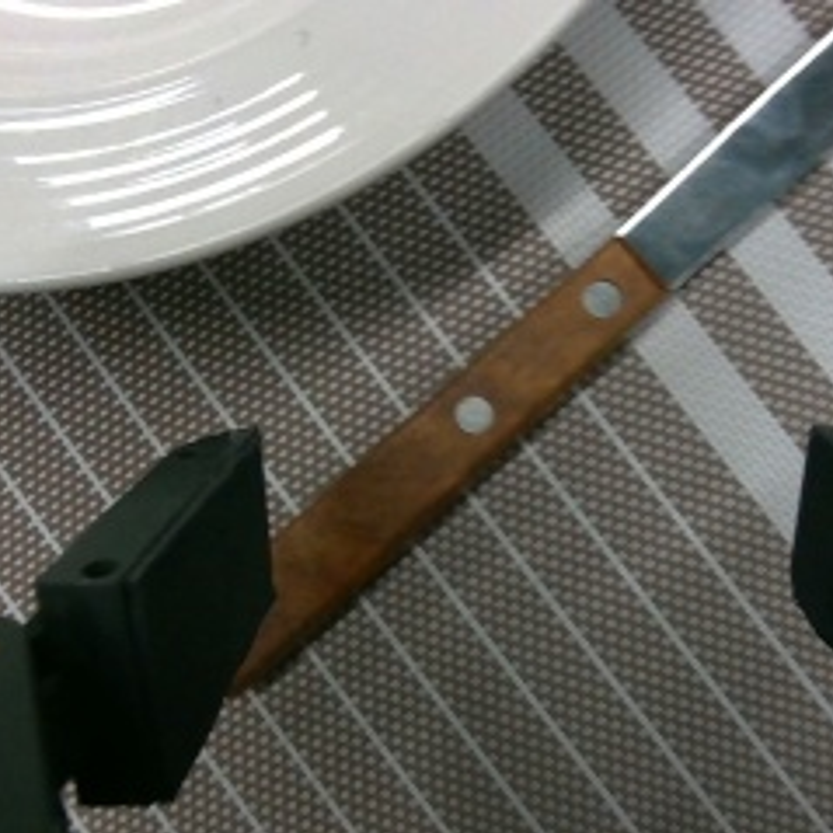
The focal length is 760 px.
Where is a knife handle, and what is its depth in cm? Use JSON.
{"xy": [385, 500], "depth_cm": 12.4}
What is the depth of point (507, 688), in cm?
13.0
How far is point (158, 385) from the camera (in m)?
0.13
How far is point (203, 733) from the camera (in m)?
0.08
